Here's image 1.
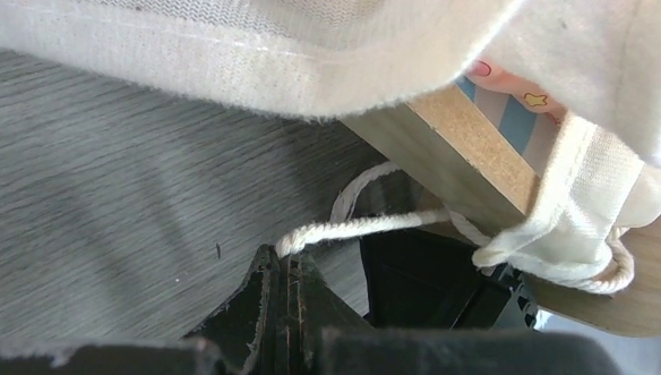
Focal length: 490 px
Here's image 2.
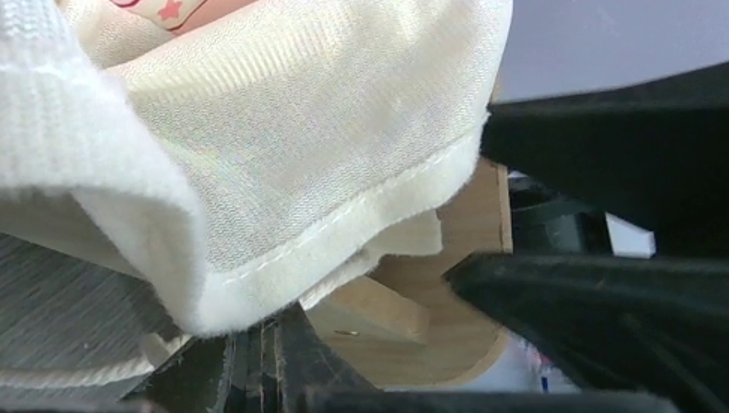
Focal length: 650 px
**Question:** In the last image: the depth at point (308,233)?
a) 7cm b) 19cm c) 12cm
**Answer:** c)

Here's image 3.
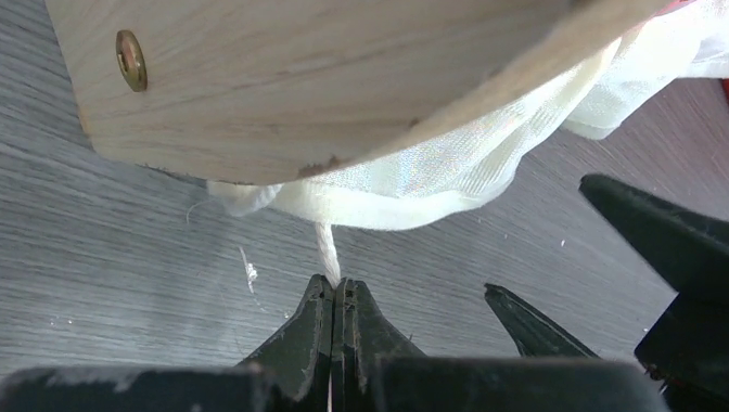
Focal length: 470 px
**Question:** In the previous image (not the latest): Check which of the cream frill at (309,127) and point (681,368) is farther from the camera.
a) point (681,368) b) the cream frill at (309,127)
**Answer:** a)

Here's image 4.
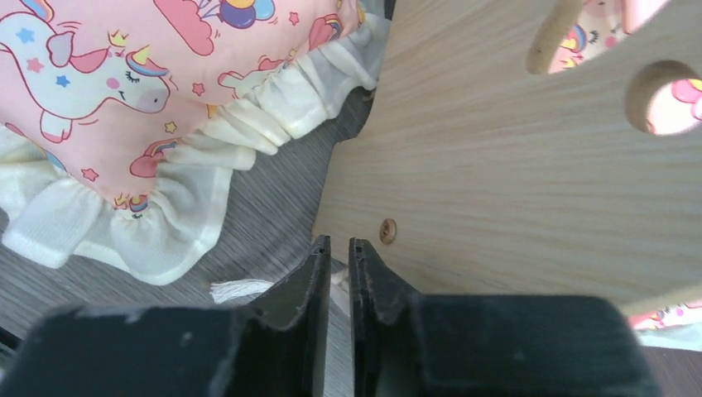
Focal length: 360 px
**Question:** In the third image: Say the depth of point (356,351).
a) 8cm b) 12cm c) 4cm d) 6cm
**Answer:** a)

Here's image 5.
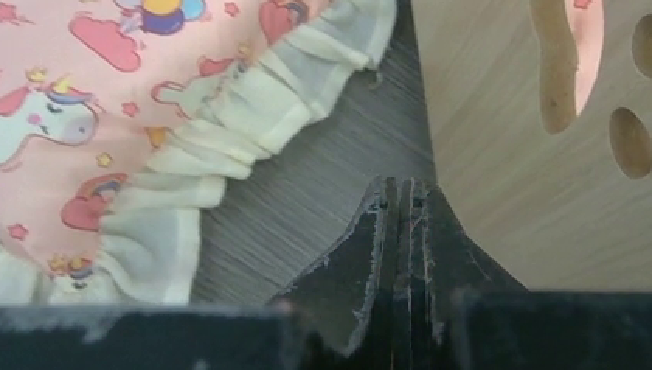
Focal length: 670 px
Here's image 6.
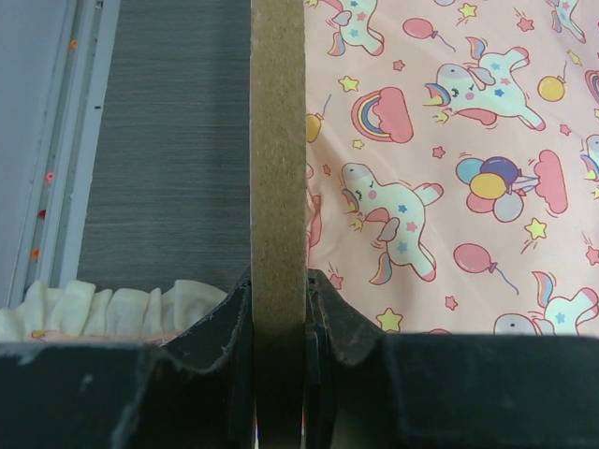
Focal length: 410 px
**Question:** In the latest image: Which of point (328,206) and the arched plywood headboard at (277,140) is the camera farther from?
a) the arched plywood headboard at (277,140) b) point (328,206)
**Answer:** b)

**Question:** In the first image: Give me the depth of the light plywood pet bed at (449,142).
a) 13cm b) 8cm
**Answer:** a)

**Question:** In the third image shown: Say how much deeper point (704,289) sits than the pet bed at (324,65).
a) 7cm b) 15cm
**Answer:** b)

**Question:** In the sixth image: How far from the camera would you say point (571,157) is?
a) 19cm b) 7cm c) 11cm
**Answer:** a)

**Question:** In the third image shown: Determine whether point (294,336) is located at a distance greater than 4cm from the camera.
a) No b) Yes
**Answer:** b)

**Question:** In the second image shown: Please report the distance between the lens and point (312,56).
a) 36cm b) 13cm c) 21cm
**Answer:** b)

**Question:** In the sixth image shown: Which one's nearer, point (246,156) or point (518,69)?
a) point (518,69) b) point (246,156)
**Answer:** a)

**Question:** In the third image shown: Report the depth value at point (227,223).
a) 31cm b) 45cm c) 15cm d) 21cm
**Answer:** d)

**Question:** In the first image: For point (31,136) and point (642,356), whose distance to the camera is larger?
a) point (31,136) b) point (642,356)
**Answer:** b)

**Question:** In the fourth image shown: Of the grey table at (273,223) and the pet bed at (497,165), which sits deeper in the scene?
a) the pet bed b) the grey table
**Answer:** b)

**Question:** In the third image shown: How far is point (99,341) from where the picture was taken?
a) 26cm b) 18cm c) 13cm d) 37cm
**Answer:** b)

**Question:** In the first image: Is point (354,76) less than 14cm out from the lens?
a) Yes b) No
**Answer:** a)

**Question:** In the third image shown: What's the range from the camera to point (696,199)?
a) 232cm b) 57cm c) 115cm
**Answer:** b)

